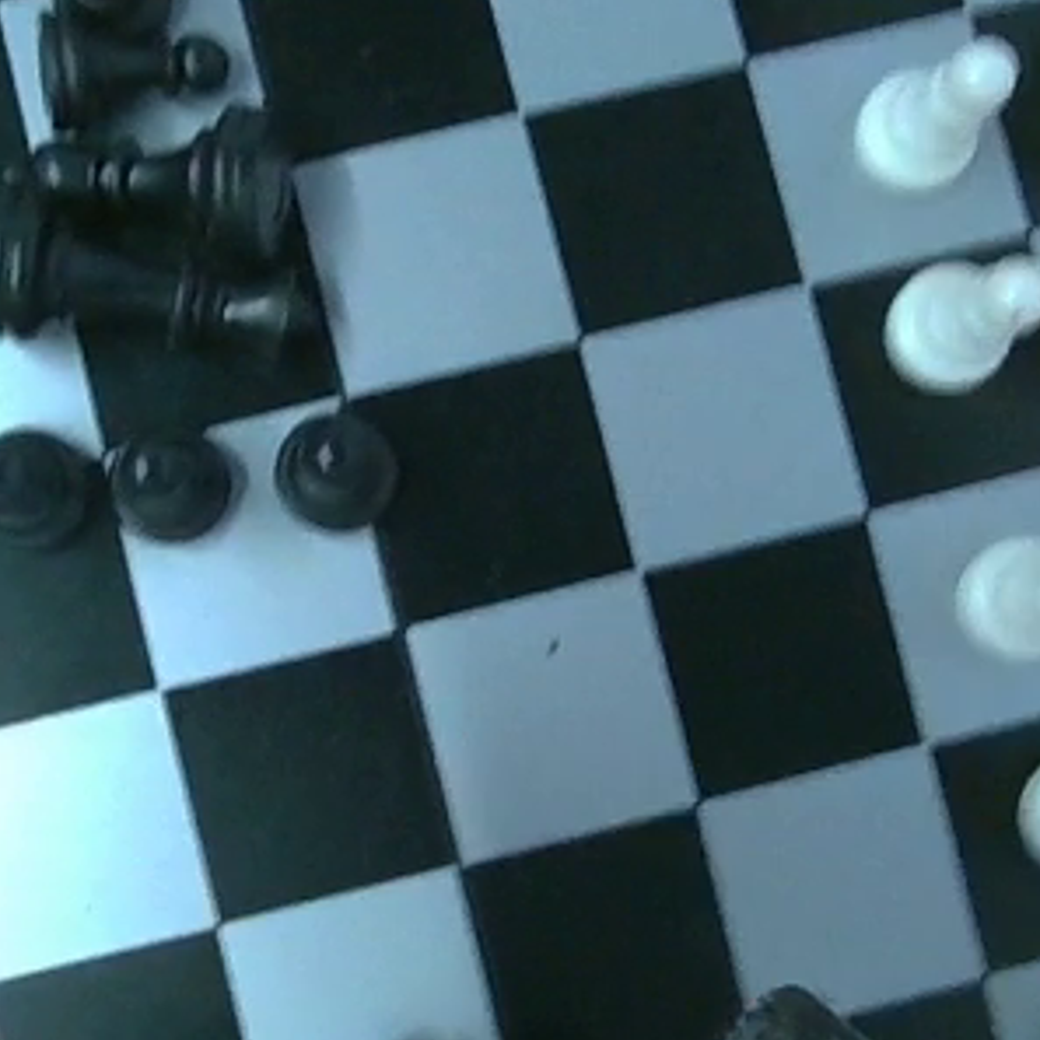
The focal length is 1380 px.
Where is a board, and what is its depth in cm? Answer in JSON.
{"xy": [579, 754], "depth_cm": 17.9}
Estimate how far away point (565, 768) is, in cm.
17.9
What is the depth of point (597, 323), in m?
0.182
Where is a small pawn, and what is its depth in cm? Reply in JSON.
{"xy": [922, 120], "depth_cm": 17.4}
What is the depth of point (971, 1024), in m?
0.179
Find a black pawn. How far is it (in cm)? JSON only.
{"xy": [330, 474], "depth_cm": 17.1}
